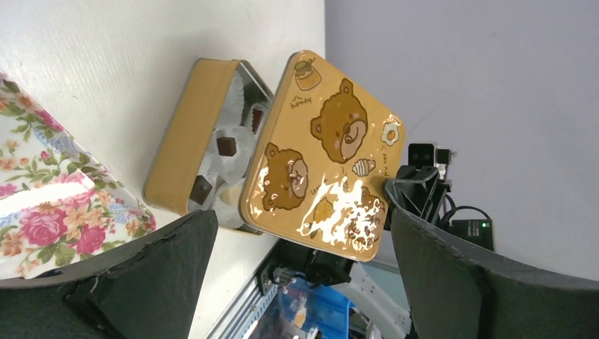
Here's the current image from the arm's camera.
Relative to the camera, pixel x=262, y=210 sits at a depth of 27.0 centimetres.
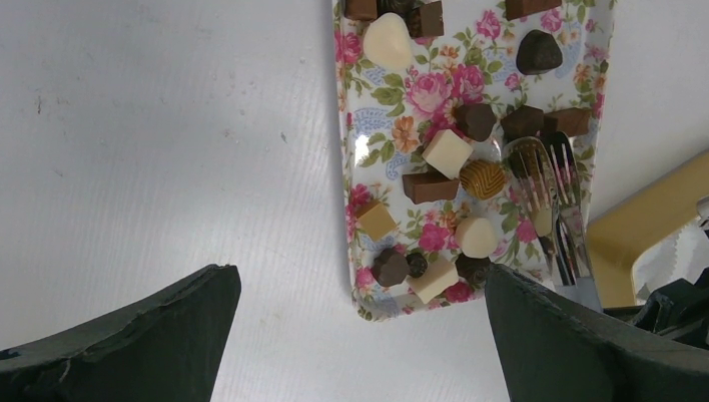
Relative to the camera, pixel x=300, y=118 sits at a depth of 28.4 centimetres.
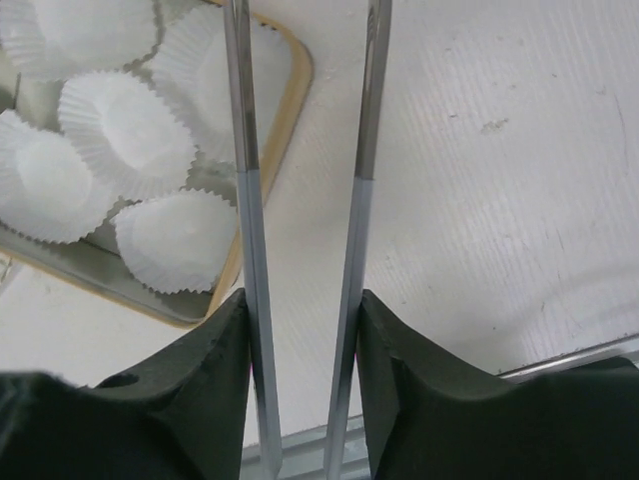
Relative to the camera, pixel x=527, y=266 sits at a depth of 28.4 centimetres.
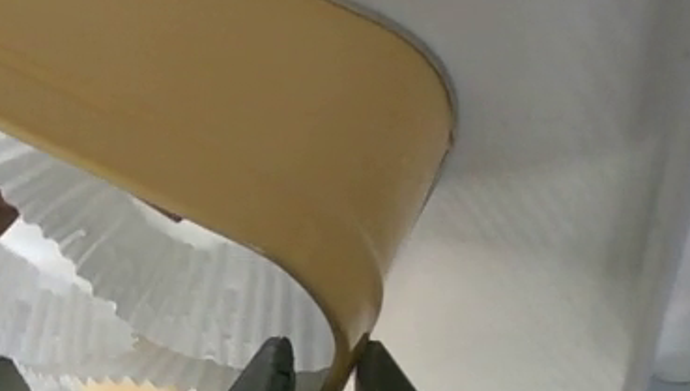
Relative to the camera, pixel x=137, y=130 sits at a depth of 11.0 centimetres.
